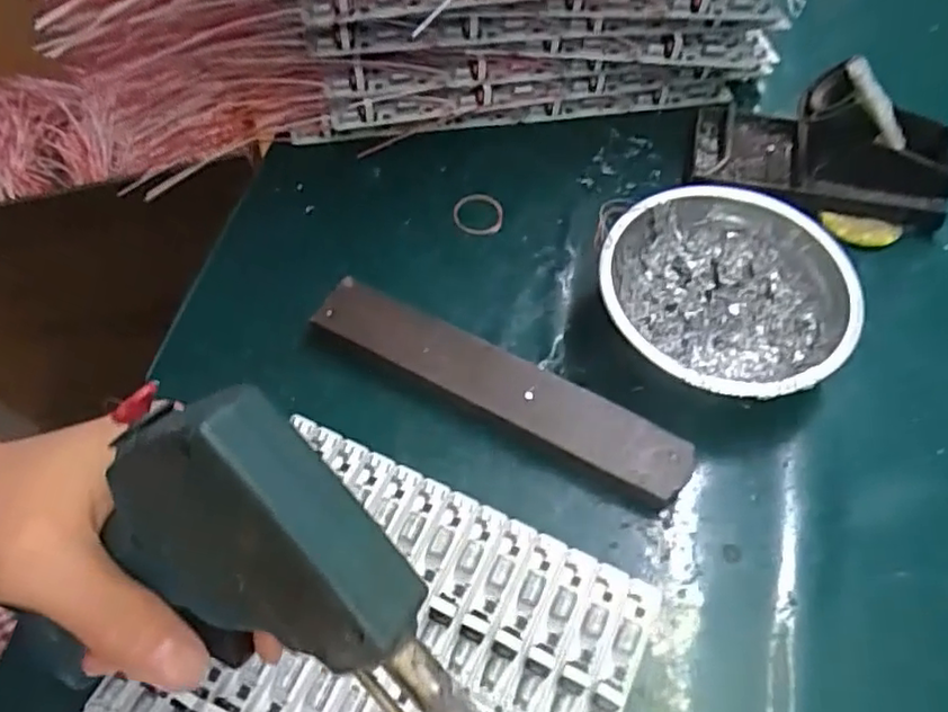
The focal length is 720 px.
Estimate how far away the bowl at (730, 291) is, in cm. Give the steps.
Edge pixels: (598, 288), (862, 288)
True span ≈ 13.7 cm
Apparent span = 862 − 598 = 264 px
Distance = focal length × true span ÷ apparent span = 720 × 13.7 ÷ 264 = 37.4 cm
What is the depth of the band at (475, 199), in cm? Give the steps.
Edge pixels: (452, 214), (504, 214)
True span ≈ 3.1 cm
Apparent span = 504 − 452 = 52 px
Distance = focal length × true span ÷ apparent span = 720 × 3.1 ÷ 52 = 42.9 cm
